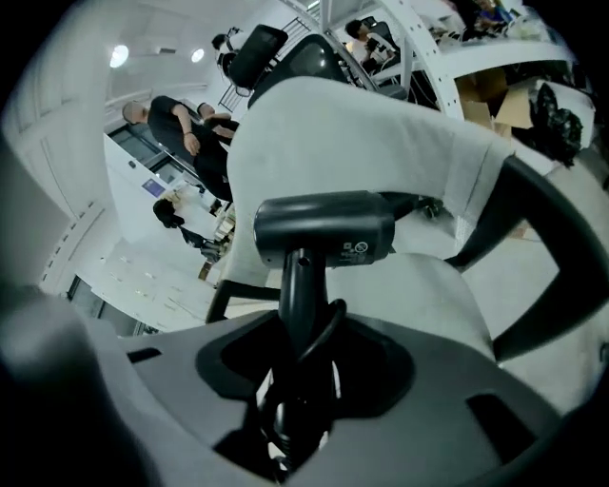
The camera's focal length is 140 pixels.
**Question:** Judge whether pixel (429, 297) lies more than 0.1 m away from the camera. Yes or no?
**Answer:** Yes.

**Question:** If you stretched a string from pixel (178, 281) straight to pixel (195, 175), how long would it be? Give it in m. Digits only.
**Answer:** 2.79

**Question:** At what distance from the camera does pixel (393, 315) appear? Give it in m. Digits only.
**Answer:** 0.20

